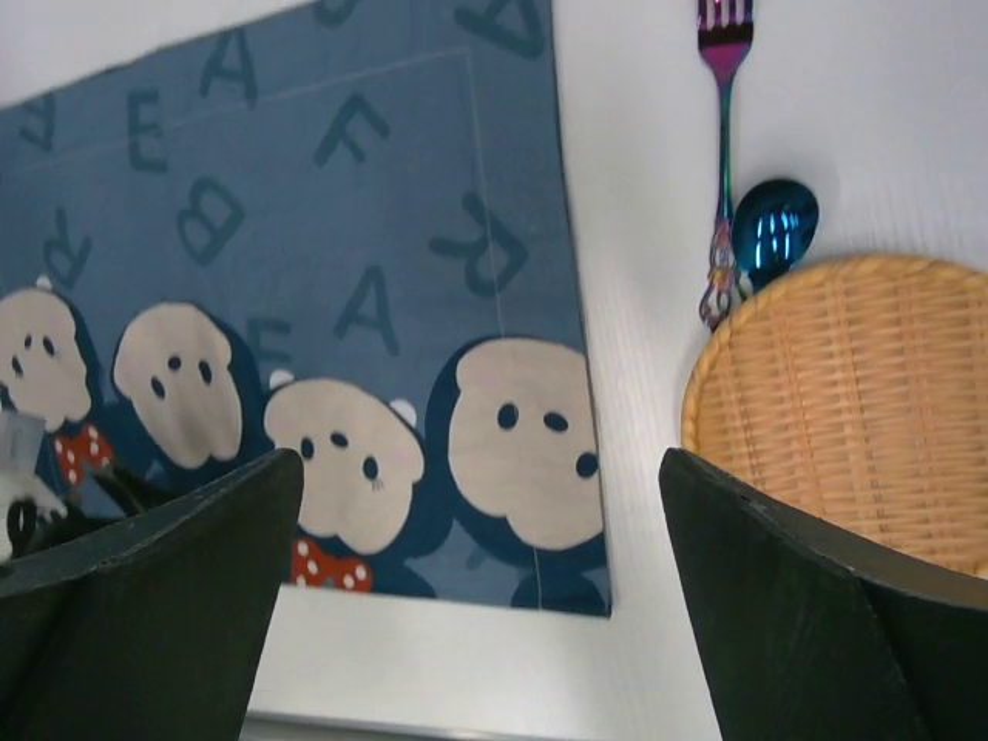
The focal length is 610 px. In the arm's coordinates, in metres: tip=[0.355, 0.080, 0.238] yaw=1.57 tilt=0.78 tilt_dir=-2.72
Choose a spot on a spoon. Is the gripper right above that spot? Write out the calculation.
Spoon: at (772, 224)
Going straight down, the gripper lands at: (626, 349)
Error right in the image ≈ 0.071 m
Error up in the image ≈ 0.069 m
Image right, in the arm's axes = (cos(yaw), sin(yaw)) = (cos(1.57), sin(1.57)) = (0.001, 1.000)
Image up, in the arm's axes = (-sin(yaw), cos(yaw)) = (-1.000, 0.001)
Move = error right × image right + error up × image up = 0.071 × (0.001, 1.000) + 0.069 × (-1.000, 0.001) = (-0.069, 0.071) m
Goal = tip + move = (0.355, 0.080) + (-0.069, 0.071) = (0.286, 0.151) m
Length of the move = √((-0.069)² + 0.071²) = 0.099 m
Lined up (within 0.02 m)? 0.099 ≥ 0.02, so no
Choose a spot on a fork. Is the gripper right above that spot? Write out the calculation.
Fork: at (724, 139)
Going straight down, the gripper lands at: (626, 349)
Error right in the image ≈ 0.046 m
Error up in the image ≈ 0.113 m
Image right, in the arm's axes = (cos(yaw), sin(yaw)) = (cos(1.57), sin(1.57)) = (0.001, 1.000)
Image up, in the arm's axes = (-sin(yaw), cos(yaw)) = (-1.000, 0.001)
Move = error right × image right + error up × image up = 0.046 × (0.001, 1.000) + 0.113 × (-1.000, 0.001) = (-0.113, 0.046) m
Goal = tip + move = (0.355, 0.080) + (-0.113, 0.046) = (0.242, 0.126) m
Length of the move = √((-0.113)² + 0.046²) = 0.122 m
Lined up (within 0.02 m)? 0.122 ≥ 0.02, so no
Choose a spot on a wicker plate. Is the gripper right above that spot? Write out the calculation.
Wicker plate: at (849, 402)
Going straight down, the gripper lands at: (626, 349)
Error right in the image ≈ 0.116 m
Error up in the image ≈ -0.019 m
Image right, in the arm's axes = (cos(yaw), sin(yaw)) = (cos(1.57), sin(1.57)) = (0.001, 1.000)
Image up, in the arm's axes = (-sin(yaw), cos(yaw)) = (-1.000, 0.001)
Move = error right × image right + error up × image up = 0.116 × (0.001, 1.000) + (-0.019) × (-1.000, 0.001) = (0.019, 0.116) m
Goal = tip + move = (0.355, 0.080) + (0.019, 0.116) = (0.374, 0.196) m
Length of the move = √(0.019² + 0.116²) = 0.118 m
Lined up (within 0.02 m)? 0.118 ≥ 0.02, so no
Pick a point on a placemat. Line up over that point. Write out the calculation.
Placemat: at (311, 203)
Going straight down, the gripper lands at: (626, 349)
Error right in the image ≈ -0.214 m
Error up in the image ≈ 0.088 m
Image right, in the arm's axes = (cos(yaw), sin(yaw)) = (cos(1.57), sin(1.57)) = (0.001, 1.000)
Image up, in the arm's axes = (-sin(yaw), cos(yaw)) = (-1.000, 0.001)
Move = error right × image right + error up × image up = -0.214 × (0.001, 1.000) + 0.088 × (-1.000, 0.001) = (-0.088, -0.214) m
Goal = tip + move = (0.355, 0.080) + (-0.088, -0.214) = (0.267, -0.134) m
Length of the move = √((-0.088)² + (-0.214)²) = 0.231 m
Lined up already (within 0.02 m)? 0.231 ≥ 0.02, so no
